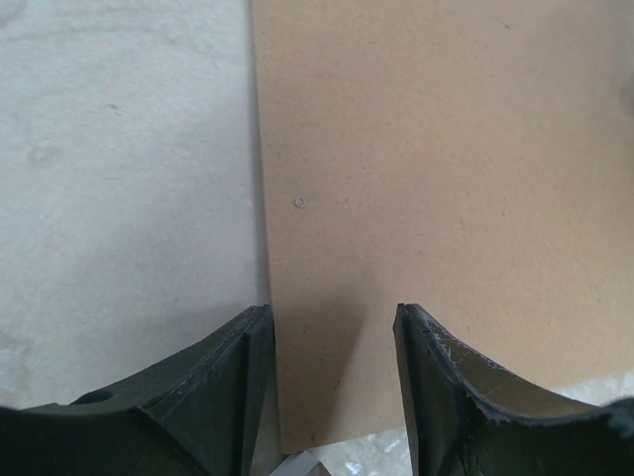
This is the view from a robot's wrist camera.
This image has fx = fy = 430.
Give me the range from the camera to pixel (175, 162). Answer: 15.7 centimeters
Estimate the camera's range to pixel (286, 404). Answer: 14.8 centimeters
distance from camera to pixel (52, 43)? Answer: 15.2 centimeters
